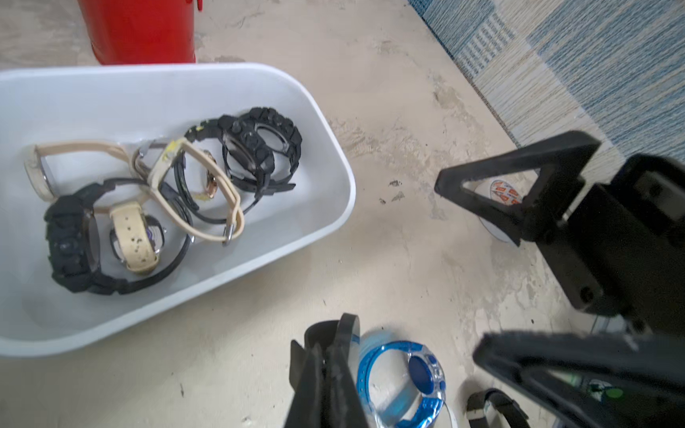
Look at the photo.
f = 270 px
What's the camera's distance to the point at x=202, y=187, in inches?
The depth is 9.0 in.
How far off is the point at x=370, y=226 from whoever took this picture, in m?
Roughly 0.301 m from the viewpoint.
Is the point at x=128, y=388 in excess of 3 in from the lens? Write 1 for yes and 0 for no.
1
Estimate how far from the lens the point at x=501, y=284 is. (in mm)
That's 360 mm.
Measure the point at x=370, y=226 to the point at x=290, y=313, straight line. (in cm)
They're about 12.5 cm apart.
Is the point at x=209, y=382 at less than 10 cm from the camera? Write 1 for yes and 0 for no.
0
